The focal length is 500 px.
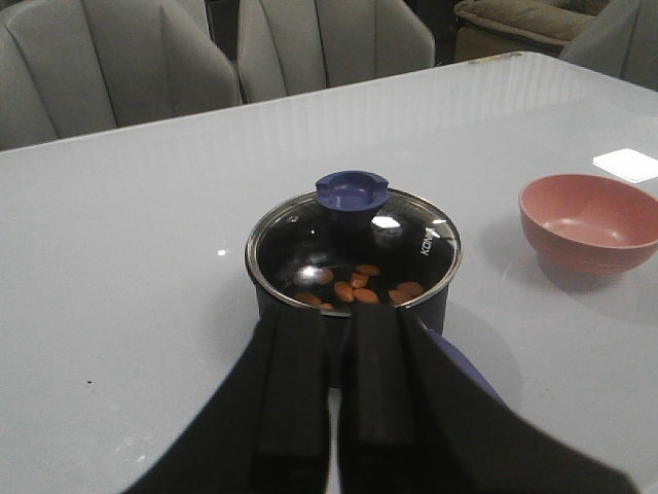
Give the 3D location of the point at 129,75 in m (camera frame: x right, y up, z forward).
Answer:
(-0.425, 0.314, 1.074)

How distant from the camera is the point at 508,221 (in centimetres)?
57.5

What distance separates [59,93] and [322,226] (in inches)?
31.83

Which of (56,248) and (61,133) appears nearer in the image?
(56,248)

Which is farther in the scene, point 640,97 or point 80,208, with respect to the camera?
point 640,97

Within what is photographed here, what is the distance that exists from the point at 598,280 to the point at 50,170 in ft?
2.34

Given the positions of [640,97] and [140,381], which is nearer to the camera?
[140,381]

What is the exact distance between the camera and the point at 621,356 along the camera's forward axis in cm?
41.2

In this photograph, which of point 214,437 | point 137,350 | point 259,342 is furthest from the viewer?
point 137,350

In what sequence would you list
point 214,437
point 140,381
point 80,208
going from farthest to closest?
point 80,208
point 140,381
point 214,437

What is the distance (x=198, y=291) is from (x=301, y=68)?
2.762 feet

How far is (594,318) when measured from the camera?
1.467ft

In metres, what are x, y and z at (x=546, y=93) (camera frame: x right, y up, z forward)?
(0.386, 0.234, 0.906)

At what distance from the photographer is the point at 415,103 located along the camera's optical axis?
2.928 ft

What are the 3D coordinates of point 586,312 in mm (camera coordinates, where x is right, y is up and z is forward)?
(229, -79, 454)

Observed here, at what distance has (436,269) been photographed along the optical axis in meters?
0.40

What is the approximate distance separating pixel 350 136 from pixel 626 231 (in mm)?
415

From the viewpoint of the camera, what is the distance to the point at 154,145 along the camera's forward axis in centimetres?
78.6

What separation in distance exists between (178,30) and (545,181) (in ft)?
2.73

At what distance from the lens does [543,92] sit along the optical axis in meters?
0.91

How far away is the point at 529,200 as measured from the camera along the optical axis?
0.52 m

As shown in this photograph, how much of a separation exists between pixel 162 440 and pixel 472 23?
6.114ft

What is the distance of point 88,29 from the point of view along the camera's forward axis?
1042mm
